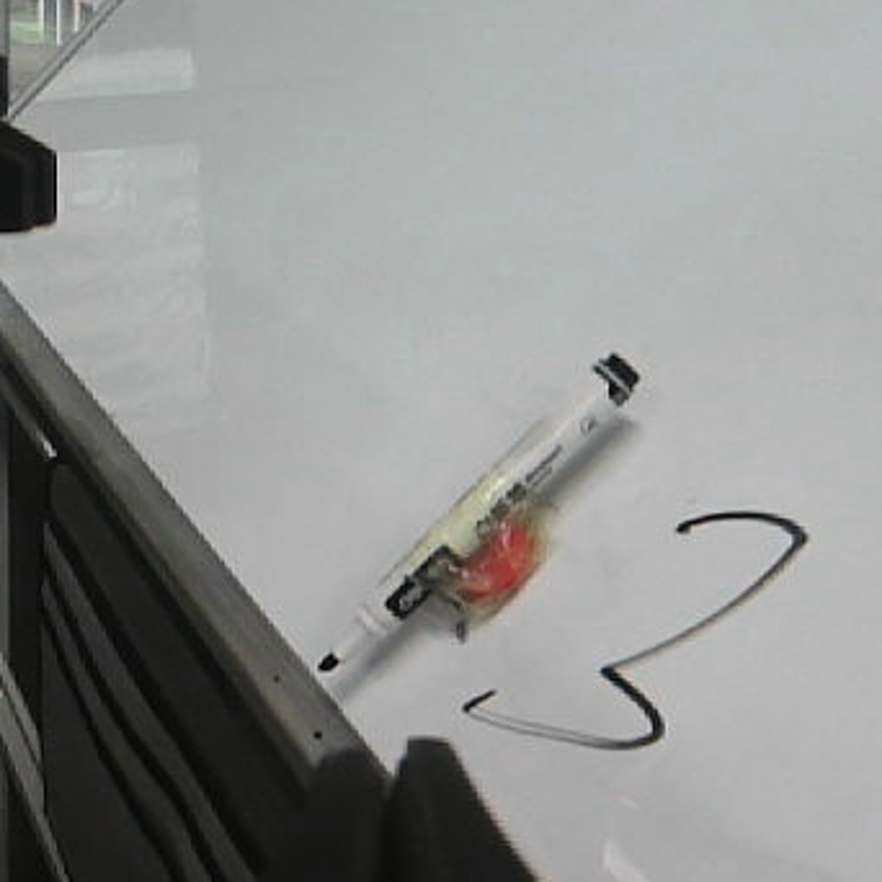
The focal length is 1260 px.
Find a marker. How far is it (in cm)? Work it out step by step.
Pixel: (555, 439)
Endpoints: (324, 672), (628, 367)
Size in the image = sqrt((628 - 324)**2 + (672 - 367)**2) = 431 px
True size ~ 13.5 cm
Distance = focal length * true size / size in the image = 1260 * 13.5 / 431 = 39.5 cm
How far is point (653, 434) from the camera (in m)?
0.40
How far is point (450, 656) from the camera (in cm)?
39.7
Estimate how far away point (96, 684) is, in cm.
73.8
